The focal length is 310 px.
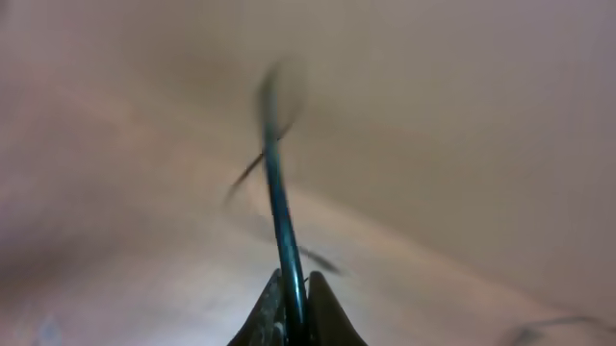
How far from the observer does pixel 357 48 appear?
37.7 cm

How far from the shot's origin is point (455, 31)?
0.326 m

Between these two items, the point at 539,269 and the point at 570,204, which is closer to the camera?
the point at 570,204

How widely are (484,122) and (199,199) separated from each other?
471 mm

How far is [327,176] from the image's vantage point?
0.568m

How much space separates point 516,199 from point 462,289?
0.215 metres

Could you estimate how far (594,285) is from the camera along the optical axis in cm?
53.0

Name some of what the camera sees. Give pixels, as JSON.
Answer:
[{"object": "dark cable", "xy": [277, 192]}]

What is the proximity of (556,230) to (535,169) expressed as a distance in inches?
5.37

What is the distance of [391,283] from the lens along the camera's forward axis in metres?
0.555

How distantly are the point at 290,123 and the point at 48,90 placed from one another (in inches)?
21.10

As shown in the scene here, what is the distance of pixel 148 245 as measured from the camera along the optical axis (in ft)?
1.663

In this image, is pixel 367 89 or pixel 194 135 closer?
pixel 367 89

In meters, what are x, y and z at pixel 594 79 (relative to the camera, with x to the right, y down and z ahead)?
(0.292, -0.093, 0.313)

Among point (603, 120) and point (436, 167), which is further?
point (436, 167)

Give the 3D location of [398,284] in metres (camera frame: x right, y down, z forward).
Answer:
(0.168, 0.203, 0.556)

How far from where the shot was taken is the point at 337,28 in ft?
1.206

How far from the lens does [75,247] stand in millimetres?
481
